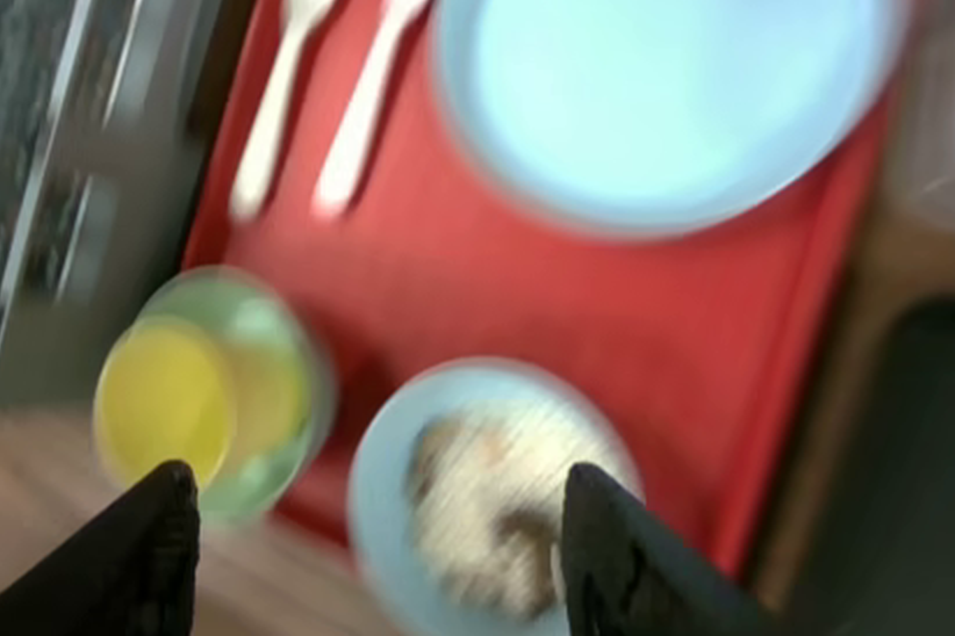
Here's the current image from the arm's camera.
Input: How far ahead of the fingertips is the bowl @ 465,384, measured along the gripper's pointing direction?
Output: Still 20.4cm.
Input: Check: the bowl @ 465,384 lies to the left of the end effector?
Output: No
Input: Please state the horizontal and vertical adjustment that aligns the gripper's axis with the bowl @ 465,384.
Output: You'd move 3.7cm to the right and 13.5cm down.
